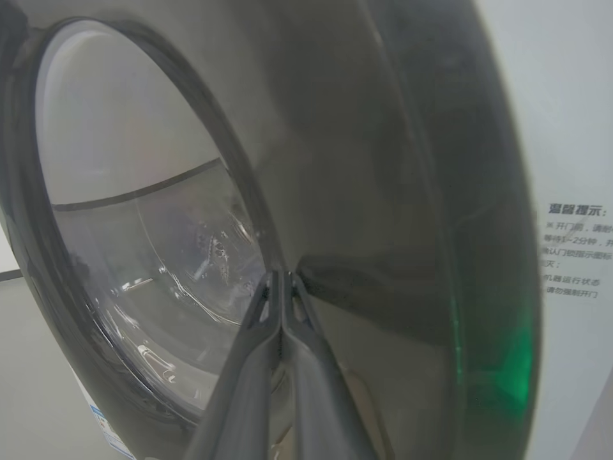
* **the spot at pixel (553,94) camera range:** 5.9 inches.
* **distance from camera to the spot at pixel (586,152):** 5.9 inches.
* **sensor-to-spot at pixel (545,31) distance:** 5.6 inches.
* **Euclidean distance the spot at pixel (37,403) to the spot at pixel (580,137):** 39.7 inches.
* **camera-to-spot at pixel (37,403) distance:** 24.9 inches.
